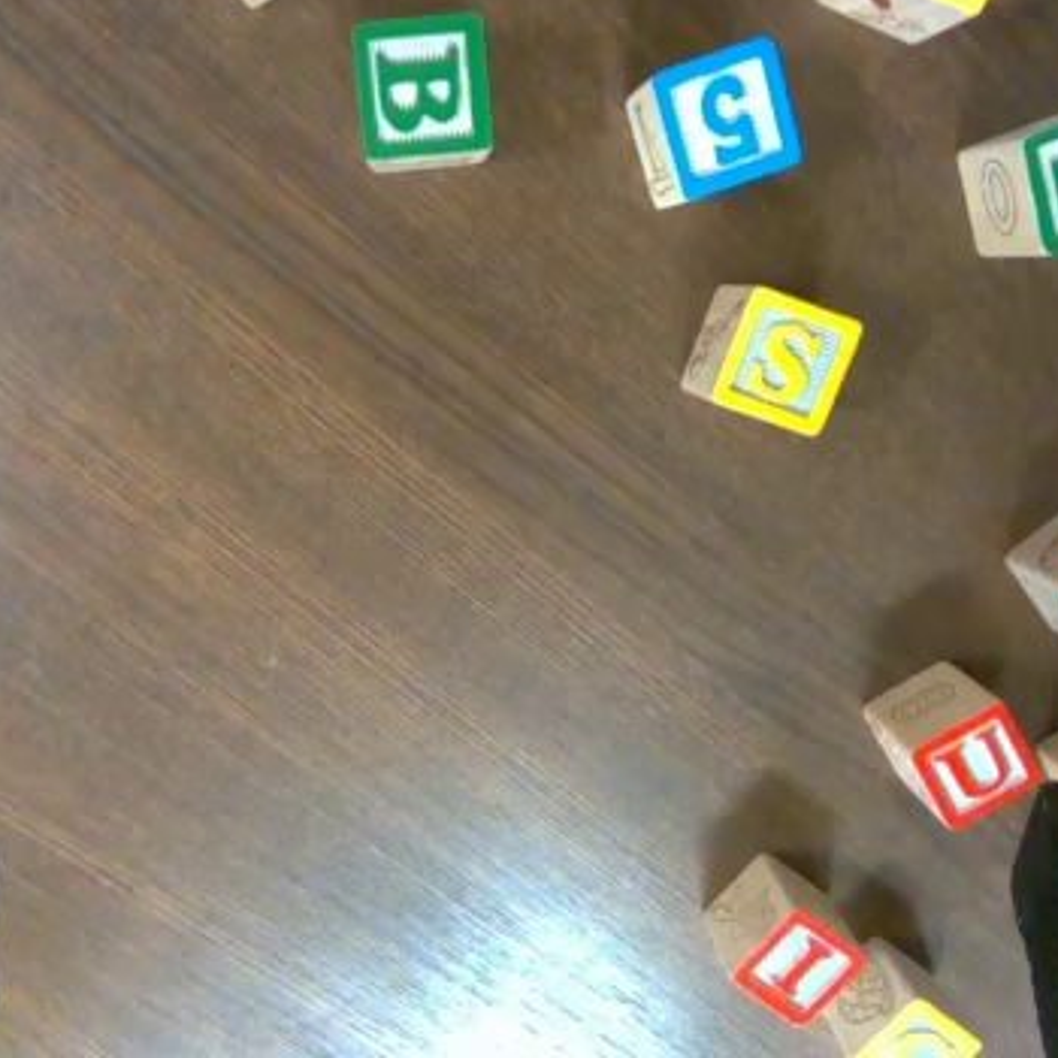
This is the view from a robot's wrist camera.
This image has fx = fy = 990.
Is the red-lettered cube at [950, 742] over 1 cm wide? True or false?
true

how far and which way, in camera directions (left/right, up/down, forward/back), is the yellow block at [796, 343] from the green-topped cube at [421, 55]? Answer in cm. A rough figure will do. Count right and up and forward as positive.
(9, -6, 2)

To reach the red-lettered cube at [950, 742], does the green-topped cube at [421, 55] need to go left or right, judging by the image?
right

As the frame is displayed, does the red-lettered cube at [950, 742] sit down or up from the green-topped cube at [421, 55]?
down

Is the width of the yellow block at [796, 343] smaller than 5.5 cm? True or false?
true

